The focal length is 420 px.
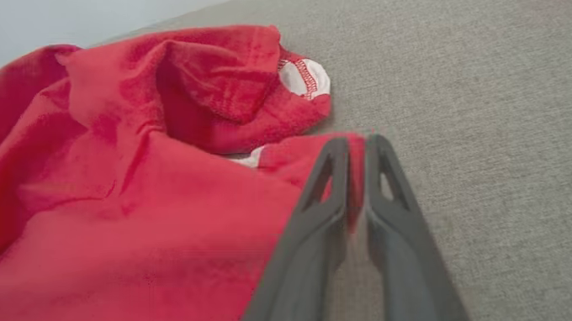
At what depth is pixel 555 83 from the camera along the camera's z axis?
0.179 metres

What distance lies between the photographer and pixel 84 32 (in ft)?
2.253

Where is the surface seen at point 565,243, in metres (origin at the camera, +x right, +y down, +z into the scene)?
(0.101, 0.031, 0.135)

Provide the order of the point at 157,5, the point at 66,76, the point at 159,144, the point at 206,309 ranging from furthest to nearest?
the point at 157,5
the point at 66,76
the point at 159,144
the point at 206,309

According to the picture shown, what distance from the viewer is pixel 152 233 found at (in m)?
0.177

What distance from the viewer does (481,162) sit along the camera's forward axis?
0.169 meters

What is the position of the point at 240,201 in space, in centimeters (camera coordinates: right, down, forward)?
(-1.6, 1.5, 16.2)

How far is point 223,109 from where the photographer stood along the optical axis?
0.731ft

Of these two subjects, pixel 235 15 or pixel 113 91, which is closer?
pixel 113 91

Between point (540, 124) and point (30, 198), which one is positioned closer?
point (540, 124)

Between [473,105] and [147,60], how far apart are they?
0.520 feet

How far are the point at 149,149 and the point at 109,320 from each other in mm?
70

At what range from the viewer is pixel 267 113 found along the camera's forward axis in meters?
0.226

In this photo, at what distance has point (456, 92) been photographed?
201mm

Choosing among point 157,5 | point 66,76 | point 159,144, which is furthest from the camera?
point 157,5

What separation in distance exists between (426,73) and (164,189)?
0.145 metres

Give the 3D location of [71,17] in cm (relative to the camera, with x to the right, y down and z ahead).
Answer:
(-31.4, -21.6, 67.2)

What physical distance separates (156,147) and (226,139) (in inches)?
1.66

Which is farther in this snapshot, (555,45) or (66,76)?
(66,76)

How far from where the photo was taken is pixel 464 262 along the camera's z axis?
147 millimetres

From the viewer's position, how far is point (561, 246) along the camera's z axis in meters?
0.135

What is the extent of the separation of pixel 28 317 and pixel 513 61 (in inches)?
10.05

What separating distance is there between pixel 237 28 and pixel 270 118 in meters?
0.060
